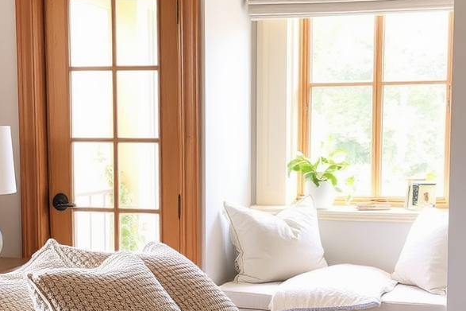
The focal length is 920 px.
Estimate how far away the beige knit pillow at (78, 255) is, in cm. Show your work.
Edge pixels: (47, 241), (109, 256)
Real size: about 17.2 cm
Size in the image = sqrt((109 - 47)^2 + (256 - 241)^2) = 64 px
Depth = focal length * real size / size in the image = 920 * 17.2 / 64 = 247.2 cm
